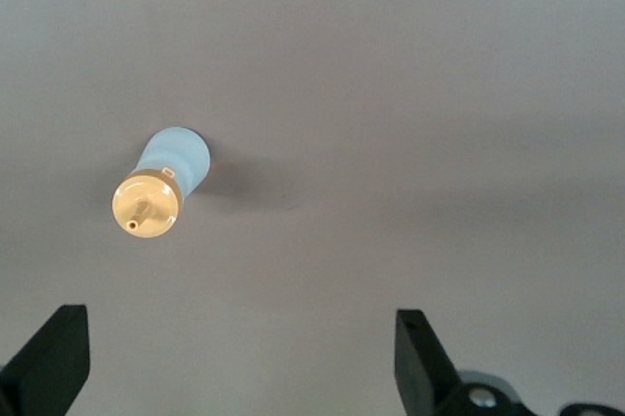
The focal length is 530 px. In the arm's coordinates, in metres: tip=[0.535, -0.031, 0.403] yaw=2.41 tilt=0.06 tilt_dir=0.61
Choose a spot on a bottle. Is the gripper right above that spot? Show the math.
Bottle: at (173, 165)
Spot straight below the gripper: (272, 119)
Offset right in the picture ~ -0.084 m
Offset up in the picture ~ -0.023 m
Picture right, in the arm's axes = (cos(yaw), sin(yaw)) = (cos(2.41), sin(2.41)) = (-0.744, 0.668)
Picture up, in the arm's axes = (-sin(yaw), cos(yaw)) = (-0.668, -0.744)
Move = offset right * picture right + offset up * picture up = -0.084 * (-0.744, 0.668) + (-0.023) * (-0.668, -0.744) = (0.078, -0.039) m
Target = tip + move = (0.535, -0.031) + (0.078, -0.039) = (0.613, -0.070) m
Length of the move = sqrt(0.078**2 + (-0.039)**2) = 0.087 m
Lined up (within 0.02 m)? 0.087 >= 0.02, so no
